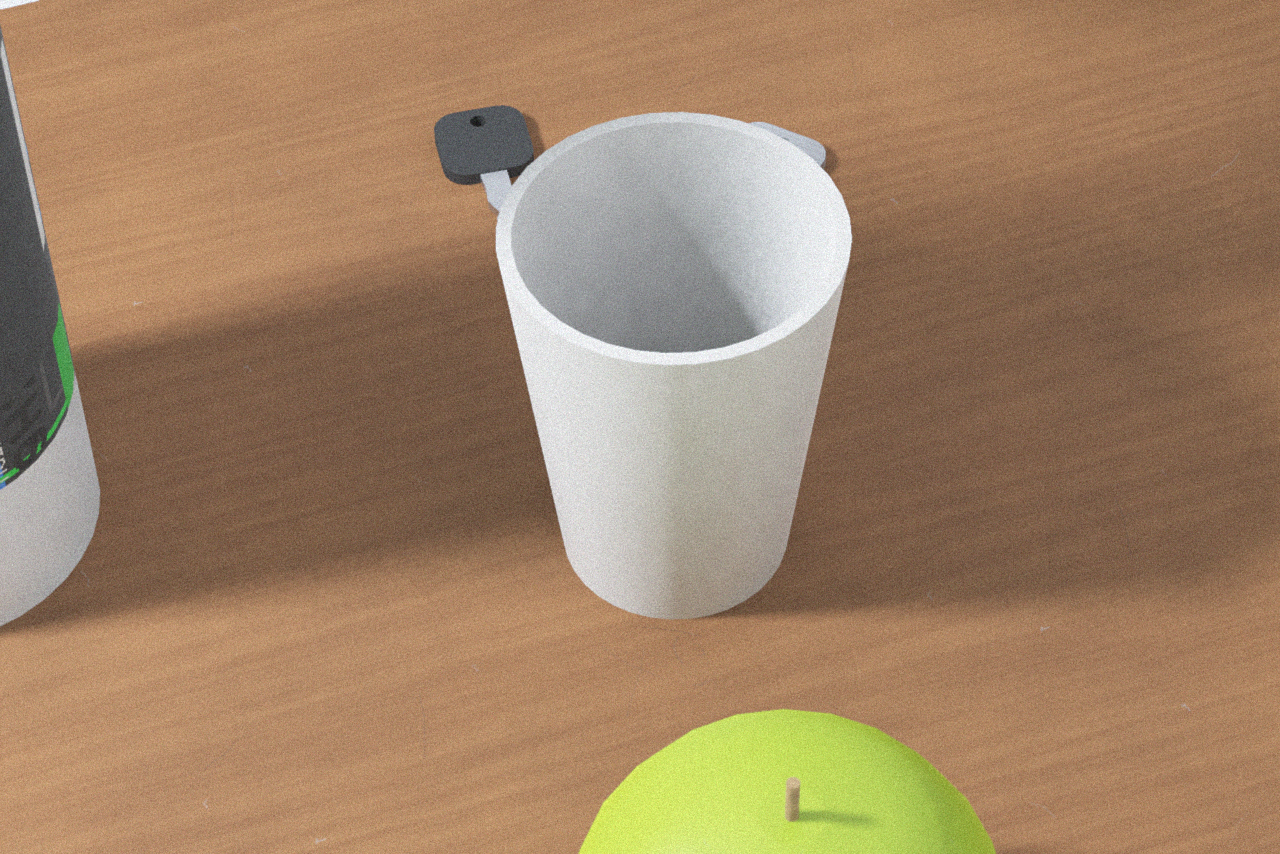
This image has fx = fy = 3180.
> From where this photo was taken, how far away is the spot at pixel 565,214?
About 65.9 centimetres.
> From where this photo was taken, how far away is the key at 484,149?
About 77.9 centimetres.
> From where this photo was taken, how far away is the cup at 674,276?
About 68.2 centimetres.
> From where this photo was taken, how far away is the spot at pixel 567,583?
About 69.3 centimetres.
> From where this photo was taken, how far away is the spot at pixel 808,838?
About 55.7 centimetres.
